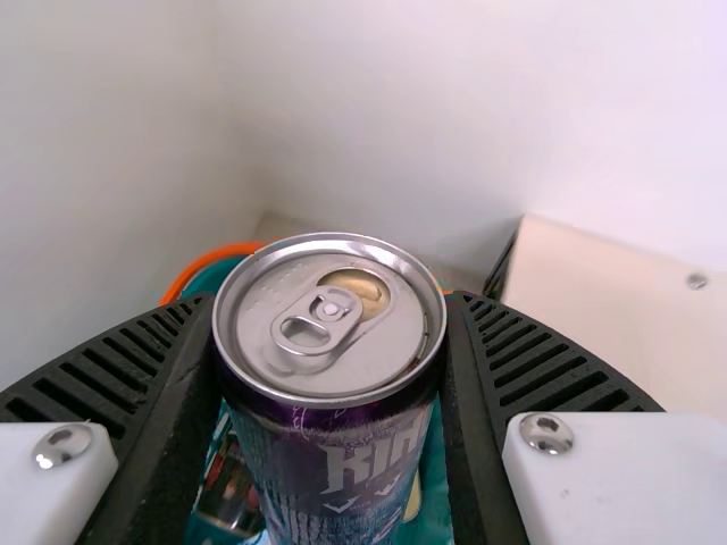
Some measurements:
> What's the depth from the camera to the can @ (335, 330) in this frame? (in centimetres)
10.5
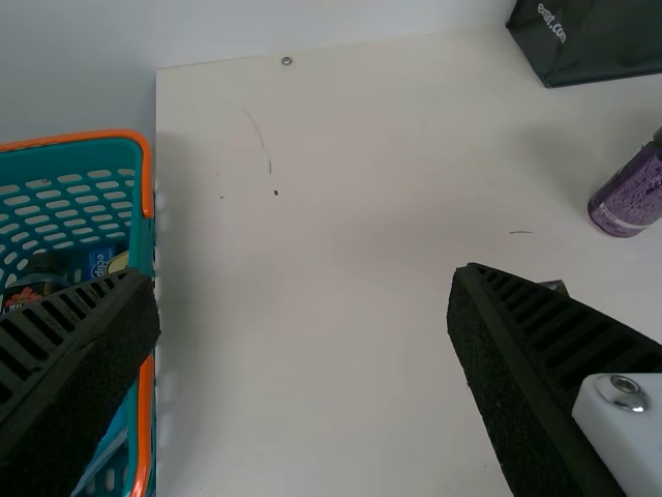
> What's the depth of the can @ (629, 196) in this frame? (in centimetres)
36.5
